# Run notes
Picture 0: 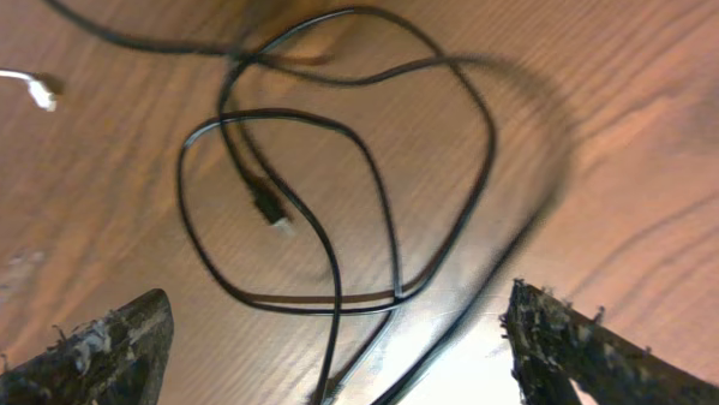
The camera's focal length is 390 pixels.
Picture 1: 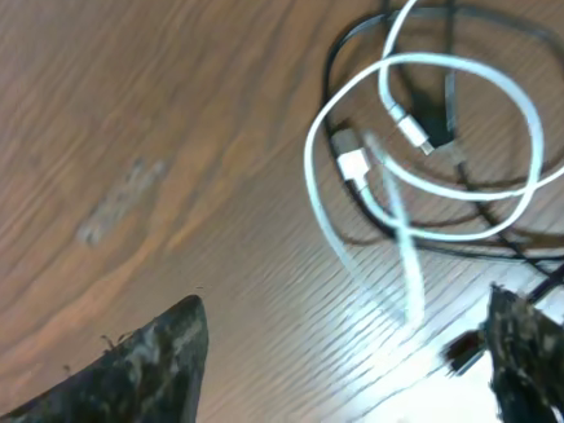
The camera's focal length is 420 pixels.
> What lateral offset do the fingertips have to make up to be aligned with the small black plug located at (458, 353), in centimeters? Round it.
From here, 7 centimetres to the right.
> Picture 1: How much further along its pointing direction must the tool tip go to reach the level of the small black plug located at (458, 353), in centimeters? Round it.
12 centimetres ahead.
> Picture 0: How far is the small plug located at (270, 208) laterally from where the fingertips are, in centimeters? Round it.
4 centimetres to the left to line up with the small plug located at (270, 208).
